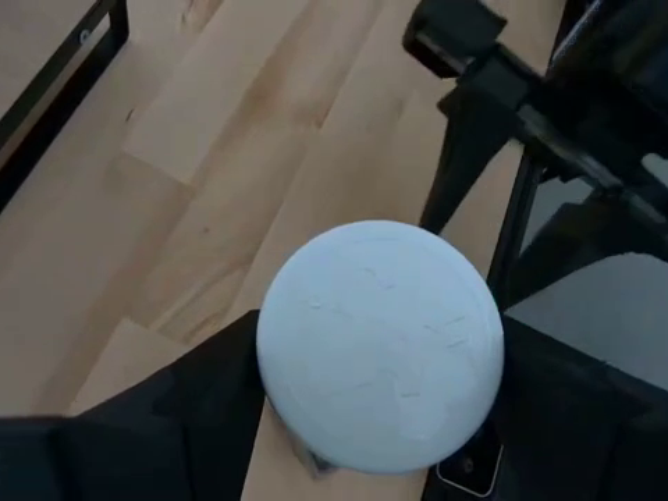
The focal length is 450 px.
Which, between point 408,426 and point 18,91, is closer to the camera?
point 408,426

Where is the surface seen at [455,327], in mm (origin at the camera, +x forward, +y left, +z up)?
(87, -23, -15)

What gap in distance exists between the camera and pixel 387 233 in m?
0.094

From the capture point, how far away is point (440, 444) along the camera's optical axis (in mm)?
83

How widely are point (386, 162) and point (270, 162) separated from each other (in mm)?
80

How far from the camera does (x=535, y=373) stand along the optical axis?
0.255ft

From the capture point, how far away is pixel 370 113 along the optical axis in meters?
0.311

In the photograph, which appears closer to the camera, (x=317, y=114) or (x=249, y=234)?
(x=249, y=234)

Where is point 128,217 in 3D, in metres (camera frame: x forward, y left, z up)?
(0.240, 0.110, 0.017)

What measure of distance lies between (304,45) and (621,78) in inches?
8.31

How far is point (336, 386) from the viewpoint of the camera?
3.31 inches

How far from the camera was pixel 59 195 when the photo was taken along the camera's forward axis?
0.230 metres

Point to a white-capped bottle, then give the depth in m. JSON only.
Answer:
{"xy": [380, 341], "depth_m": 0.086}

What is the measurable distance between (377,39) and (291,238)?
0.167 meters

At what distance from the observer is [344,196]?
0.951 ft

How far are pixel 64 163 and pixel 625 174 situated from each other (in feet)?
0.887

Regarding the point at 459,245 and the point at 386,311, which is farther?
the point at 459,245

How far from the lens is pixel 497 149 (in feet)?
0.635
